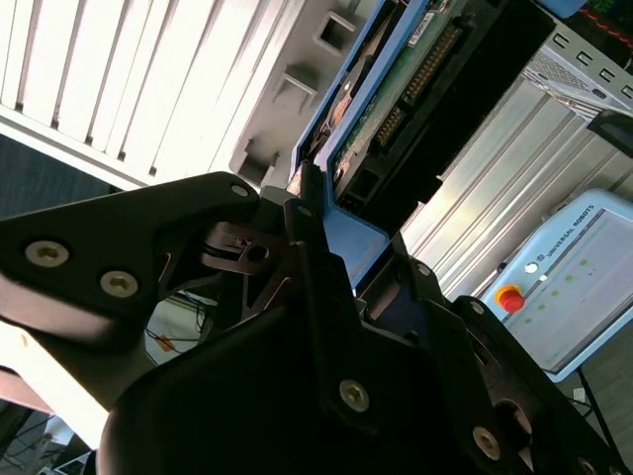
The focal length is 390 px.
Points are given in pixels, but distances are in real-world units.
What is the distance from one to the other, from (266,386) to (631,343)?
229.9cm

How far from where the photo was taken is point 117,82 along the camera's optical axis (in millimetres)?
430

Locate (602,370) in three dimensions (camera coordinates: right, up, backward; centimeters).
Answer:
(135.9, -64.1, -183.1)

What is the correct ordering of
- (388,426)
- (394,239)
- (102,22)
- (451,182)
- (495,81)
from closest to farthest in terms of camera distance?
1. (388,426)
2. (495,81)
3. (394,239)
4. (102,22)
5. (451,182)

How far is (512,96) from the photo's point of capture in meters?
0.435

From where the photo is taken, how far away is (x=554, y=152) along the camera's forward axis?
0.469 meters

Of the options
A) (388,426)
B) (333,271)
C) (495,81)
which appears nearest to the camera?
(388,426)

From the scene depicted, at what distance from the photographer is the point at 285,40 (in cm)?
40.6

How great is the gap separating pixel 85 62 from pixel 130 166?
12.1 centimetres

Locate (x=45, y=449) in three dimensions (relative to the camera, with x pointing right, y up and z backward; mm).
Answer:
(-1380, -1095, -1977)

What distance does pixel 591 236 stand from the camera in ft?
1.615

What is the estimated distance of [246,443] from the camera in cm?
5.8

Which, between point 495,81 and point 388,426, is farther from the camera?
point 495,81

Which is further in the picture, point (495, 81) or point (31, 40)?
point (31, 40)

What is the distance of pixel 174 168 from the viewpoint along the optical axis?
0.482m

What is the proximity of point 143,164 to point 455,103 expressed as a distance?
44.4 centimetres

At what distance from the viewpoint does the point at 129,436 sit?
52 mm

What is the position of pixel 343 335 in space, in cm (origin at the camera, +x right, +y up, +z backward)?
(0.6, -2.0, -7.7)

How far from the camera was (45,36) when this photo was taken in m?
0.406

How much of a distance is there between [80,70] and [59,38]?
0.034 m

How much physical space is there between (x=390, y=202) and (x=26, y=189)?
1.663 meters

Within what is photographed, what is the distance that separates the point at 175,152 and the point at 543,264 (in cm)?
48.6

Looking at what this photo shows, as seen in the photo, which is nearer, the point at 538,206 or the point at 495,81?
the point at 495,81
